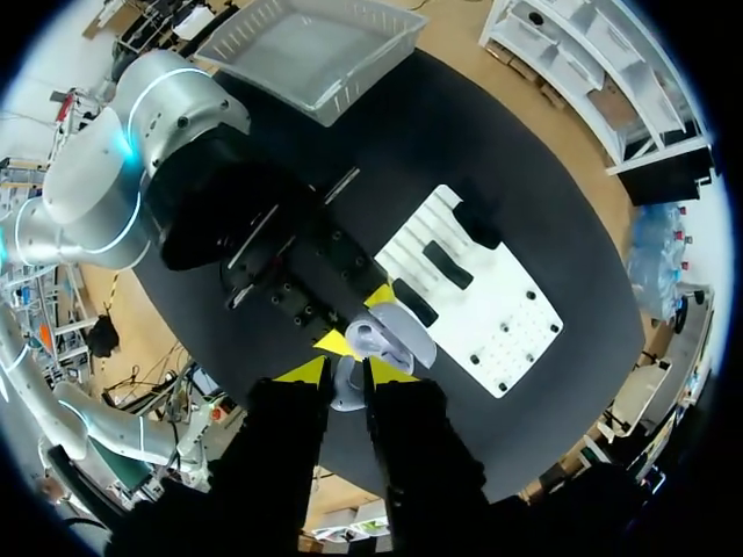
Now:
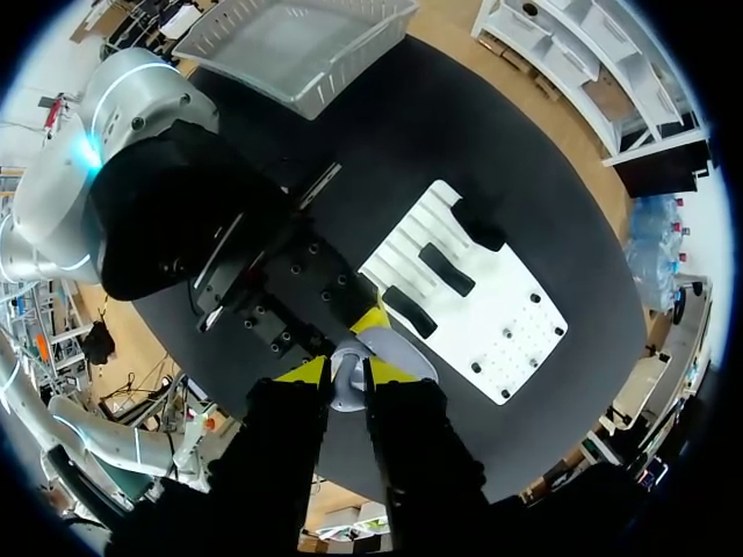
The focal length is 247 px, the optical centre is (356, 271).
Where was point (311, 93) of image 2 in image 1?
[329, 103]
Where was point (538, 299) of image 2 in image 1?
[533, 297]
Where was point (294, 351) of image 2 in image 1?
[315, 322]
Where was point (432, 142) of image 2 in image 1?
[437, 149]
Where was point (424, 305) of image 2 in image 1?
[427, 298]
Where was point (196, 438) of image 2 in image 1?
[201, 427]
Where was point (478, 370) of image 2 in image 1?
[477, 362]
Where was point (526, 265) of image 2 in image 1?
[522, 264]
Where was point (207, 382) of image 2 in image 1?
[216, 370]
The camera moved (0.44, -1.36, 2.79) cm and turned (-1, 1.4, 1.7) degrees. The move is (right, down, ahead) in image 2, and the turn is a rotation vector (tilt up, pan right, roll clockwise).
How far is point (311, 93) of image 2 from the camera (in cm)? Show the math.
In image 1: (329, 103)
Lens distortion: too large to triangulate
Depth ≈ 20.6 cm
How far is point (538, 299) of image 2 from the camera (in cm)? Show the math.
In image 1: (533, 297)
Lens distortion: too large to triangulate
Depth ≈ 25.2 cm
